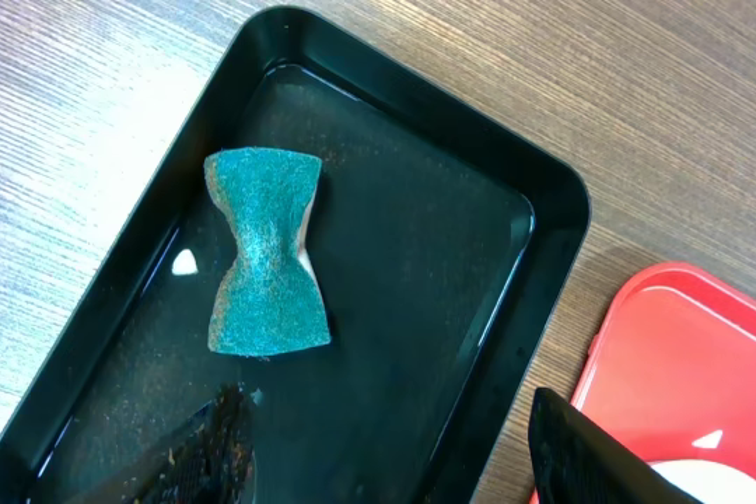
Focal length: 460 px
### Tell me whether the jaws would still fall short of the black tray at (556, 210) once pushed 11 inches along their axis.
nope

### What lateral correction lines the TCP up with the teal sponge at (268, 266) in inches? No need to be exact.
2 inches to the left.

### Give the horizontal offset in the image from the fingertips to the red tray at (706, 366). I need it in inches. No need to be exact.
About 8 inches to the right.

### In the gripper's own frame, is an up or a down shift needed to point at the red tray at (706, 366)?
Move the gripper down.

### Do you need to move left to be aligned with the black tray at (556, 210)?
nope

